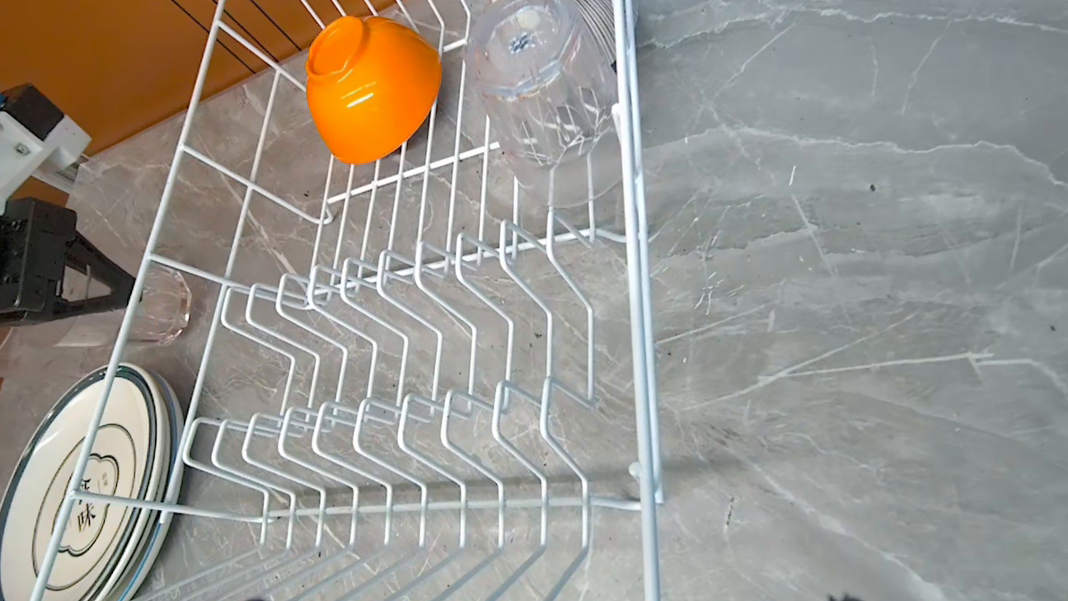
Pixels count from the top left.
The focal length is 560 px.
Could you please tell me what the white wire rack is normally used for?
It is normally used for holding dishes while they drain and dry.

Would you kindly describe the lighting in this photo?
The scene is brightly and fairly evenly lit, with a small shiny highlight on the orange surface.

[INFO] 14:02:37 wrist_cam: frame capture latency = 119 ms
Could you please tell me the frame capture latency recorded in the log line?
119 ms

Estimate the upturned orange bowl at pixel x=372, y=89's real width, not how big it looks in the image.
9.8 centimeters

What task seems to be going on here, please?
Sorting or racking tableware

